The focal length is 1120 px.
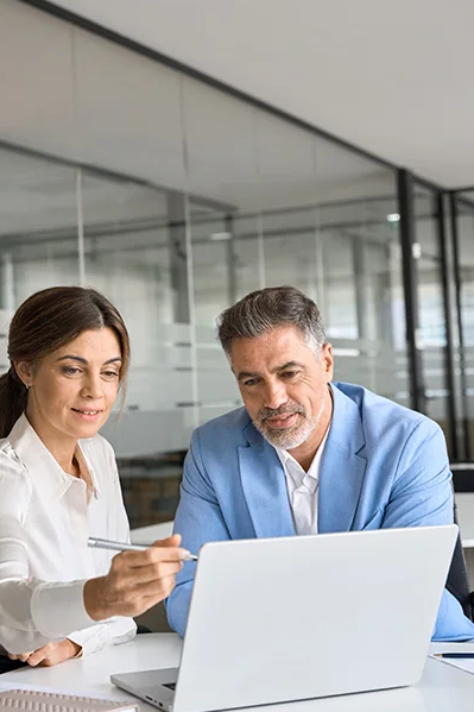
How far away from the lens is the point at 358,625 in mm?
1578

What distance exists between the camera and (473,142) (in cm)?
835

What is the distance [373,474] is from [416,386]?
23.7 feet

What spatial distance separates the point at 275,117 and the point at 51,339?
531 cm

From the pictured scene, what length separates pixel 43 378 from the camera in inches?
86.0

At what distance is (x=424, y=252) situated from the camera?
9666 mm

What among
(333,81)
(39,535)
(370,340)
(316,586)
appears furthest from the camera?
(370,340)

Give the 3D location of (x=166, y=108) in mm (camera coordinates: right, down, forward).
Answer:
(-378, -1335, 6027)

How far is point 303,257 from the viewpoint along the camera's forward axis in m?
7.55

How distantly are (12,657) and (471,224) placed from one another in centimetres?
858

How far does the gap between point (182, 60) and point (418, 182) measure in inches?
161

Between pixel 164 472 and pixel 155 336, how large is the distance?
27.8 inches

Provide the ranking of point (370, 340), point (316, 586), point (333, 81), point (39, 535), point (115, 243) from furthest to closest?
point (370, 340), point (333, 81), point (115, 243), point (39, 535), point (316, 586)

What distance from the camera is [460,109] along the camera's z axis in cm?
738

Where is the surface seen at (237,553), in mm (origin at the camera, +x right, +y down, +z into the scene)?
(0, 252, 1441)

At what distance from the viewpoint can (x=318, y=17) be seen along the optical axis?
5.35 metres

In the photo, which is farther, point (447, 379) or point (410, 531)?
point (447, 379)

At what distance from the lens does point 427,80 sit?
659 cm

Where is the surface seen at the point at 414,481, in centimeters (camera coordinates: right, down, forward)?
(35, 25, 223)

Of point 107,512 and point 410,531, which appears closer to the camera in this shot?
point 410,531

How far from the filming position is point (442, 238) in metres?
9.93

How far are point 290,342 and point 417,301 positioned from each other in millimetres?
7361

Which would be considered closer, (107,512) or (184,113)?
(107,512)
